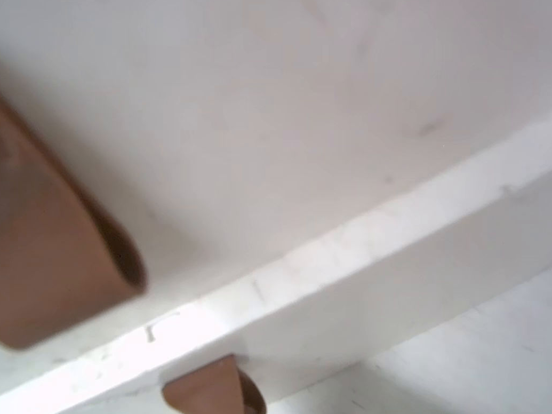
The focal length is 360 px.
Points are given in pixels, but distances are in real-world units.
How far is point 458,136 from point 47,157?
5.5 cm

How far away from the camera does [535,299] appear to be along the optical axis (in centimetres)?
13.5

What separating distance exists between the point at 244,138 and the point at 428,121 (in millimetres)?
25

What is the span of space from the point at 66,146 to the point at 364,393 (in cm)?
12.3

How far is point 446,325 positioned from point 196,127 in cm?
12.5

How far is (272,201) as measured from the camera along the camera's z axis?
0.05 meters

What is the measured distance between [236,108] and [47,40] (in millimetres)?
21

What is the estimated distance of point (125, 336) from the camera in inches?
2.68

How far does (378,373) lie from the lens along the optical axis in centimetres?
12.8

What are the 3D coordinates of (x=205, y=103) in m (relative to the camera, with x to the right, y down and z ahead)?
(-0.009, -0.011, 0.043)

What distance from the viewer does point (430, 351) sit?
0.13 m

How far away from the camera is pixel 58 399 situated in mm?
65

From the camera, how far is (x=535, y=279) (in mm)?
139

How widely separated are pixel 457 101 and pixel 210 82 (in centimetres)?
3.3

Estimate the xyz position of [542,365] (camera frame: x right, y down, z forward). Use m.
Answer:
(0.086, 0.049, 0.124)

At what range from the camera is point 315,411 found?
12.6 centimetres

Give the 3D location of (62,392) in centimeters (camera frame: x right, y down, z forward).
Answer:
(-4.4, 3.5, 6.6)

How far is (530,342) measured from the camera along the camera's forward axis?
0.422 ft
